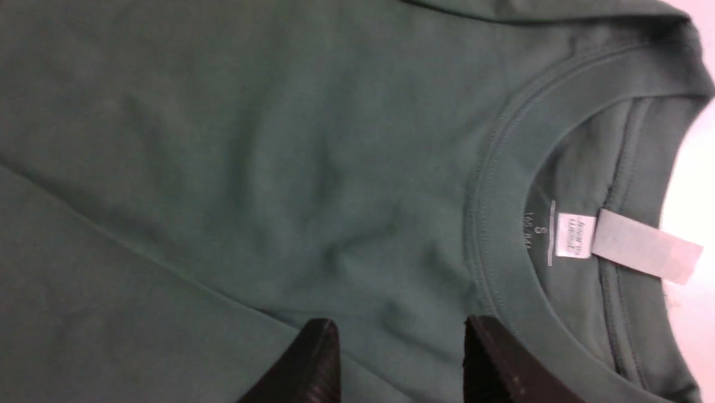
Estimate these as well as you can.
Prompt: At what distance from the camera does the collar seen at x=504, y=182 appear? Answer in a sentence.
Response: The estimated depth of the collar seen at x=504, y=182 from the camera is 26.4 centimeters.

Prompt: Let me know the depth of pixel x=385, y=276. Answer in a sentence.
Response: The depth of pixel x=385, y=276 is 25.9 centimeters.

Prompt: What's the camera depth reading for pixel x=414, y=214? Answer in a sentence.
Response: The distance between the lens and pixel x=414, y=214 is 26.2 centimeters.

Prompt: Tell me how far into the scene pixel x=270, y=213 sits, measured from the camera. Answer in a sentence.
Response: The z-distance from the camera to pixel x=270, y=213 is 26.0 centimeters.

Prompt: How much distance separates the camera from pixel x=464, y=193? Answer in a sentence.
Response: The distance from the camera to pixel x=464, y=193 is 26.3 centimeters.

